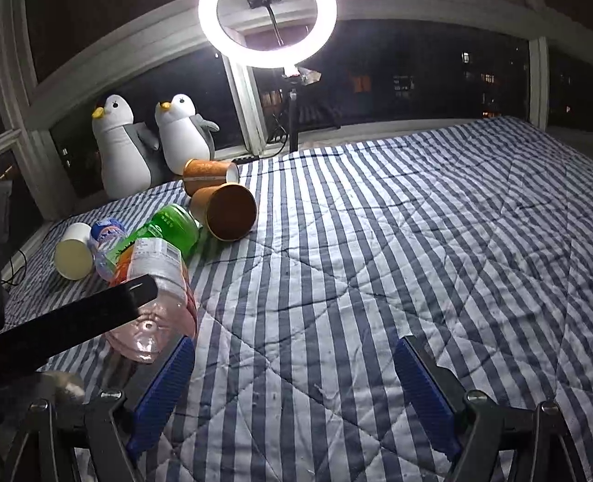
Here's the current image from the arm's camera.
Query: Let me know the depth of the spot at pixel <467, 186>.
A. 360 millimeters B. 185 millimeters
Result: A
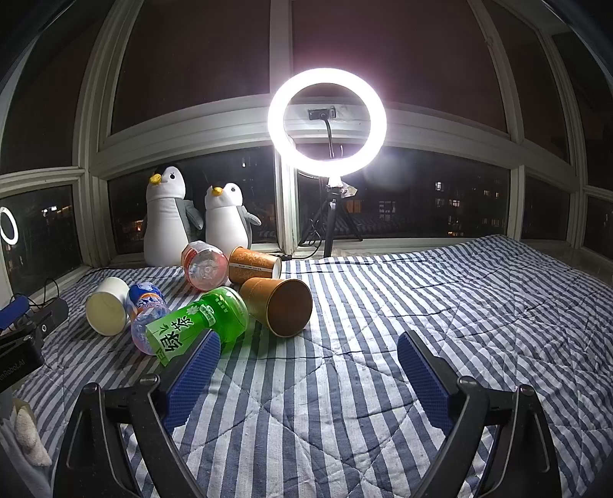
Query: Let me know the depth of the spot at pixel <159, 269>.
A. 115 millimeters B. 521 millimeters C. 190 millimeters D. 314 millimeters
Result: B
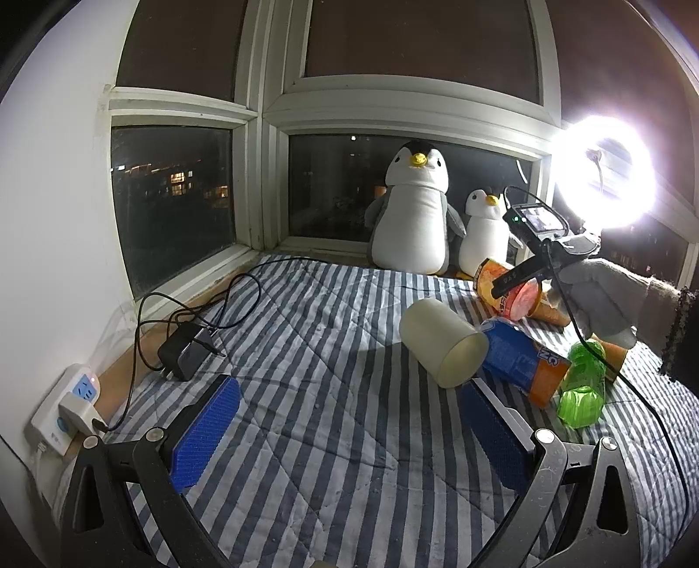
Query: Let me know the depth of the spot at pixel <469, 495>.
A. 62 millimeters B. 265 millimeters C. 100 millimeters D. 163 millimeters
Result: D
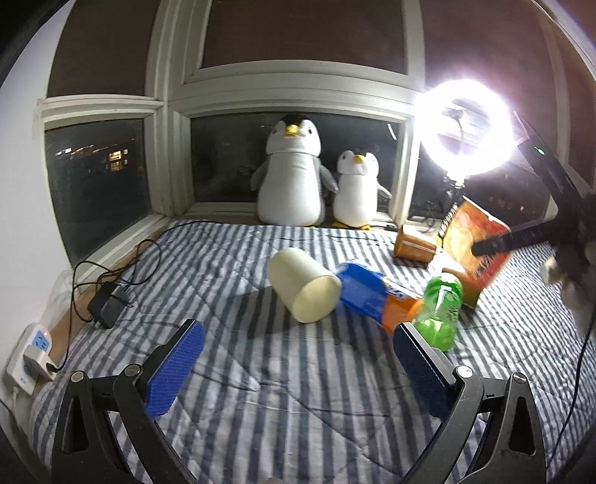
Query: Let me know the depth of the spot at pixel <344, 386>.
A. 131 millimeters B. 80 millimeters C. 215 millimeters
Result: C
